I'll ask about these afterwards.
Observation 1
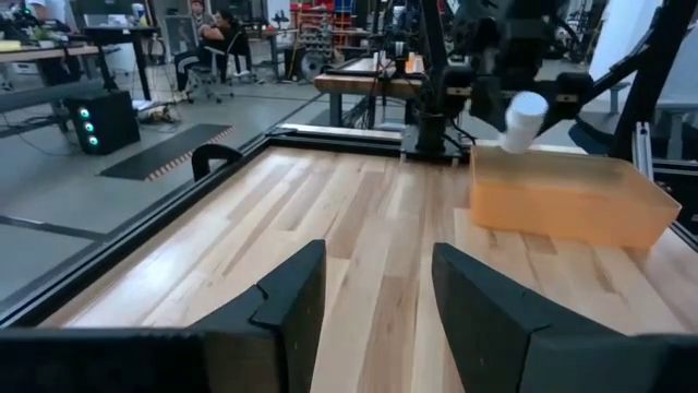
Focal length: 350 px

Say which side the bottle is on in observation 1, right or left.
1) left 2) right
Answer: 2
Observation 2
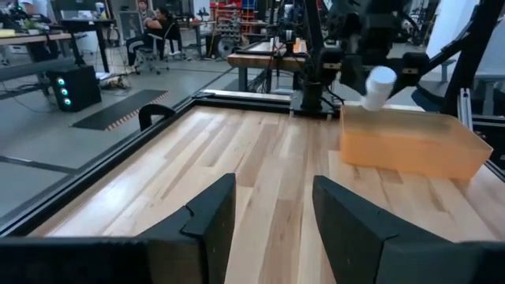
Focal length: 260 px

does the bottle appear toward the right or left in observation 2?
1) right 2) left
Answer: 1
